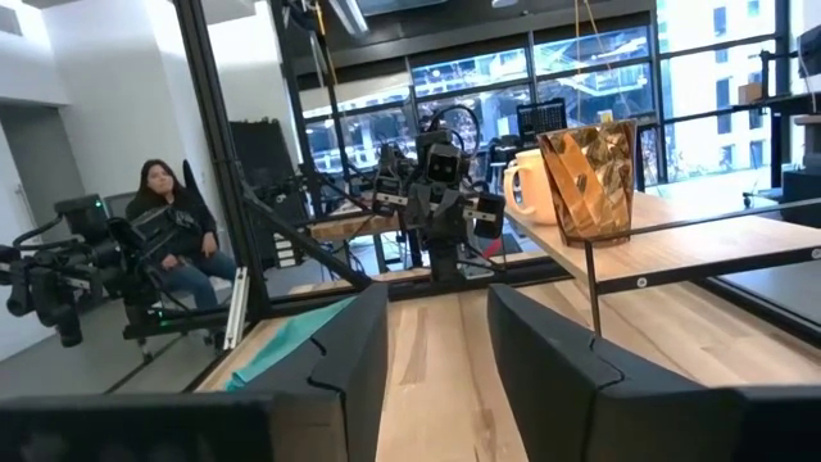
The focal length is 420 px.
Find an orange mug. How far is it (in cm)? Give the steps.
Location: (526, 166)
Opposite edges: (520, 153), (533, 221)
Apparent span = sqrt((533 - 520)**2 + (221 - 153)**2) = 69 px
Actual span ~ 8.5 cm
Distance = focal length * actual span / apparent span = 420 * 8.5 / 69 = 51.7 cm
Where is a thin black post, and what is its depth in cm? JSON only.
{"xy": [226, 153], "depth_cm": 73.9}
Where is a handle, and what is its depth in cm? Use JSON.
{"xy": [529, 211], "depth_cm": 50.5}
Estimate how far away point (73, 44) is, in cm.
330.1
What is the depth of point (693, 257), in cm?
33.1
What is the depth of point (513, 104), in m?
4.31
